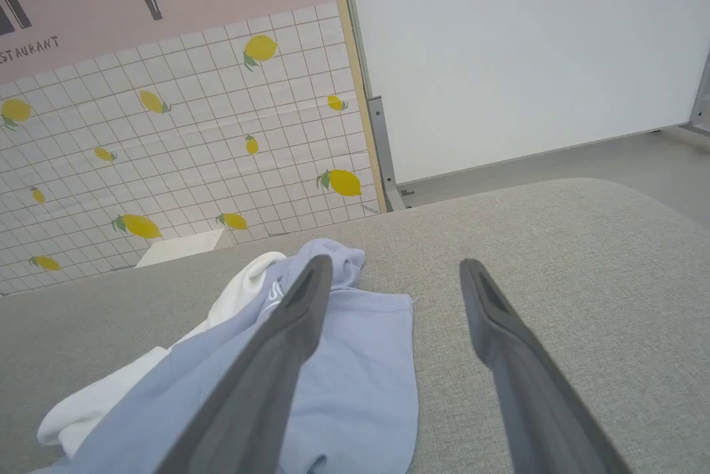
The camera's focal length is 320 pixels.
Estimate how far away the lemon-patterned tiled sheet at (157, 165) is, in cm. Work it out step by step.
True size ≈ 44.8 cm
Edge pixels: (131, 49), (173, 237)
Apparent size = √((173 − 131)² + (237 − 49)²) = 193 px
Distance = focal length × true size / apparent size = 320 × 44.8 / 193 = 74.3 cm
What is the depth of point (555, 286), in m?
0.275
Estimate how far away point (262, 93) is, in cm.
69.3
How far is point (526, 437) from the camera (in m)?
0.062
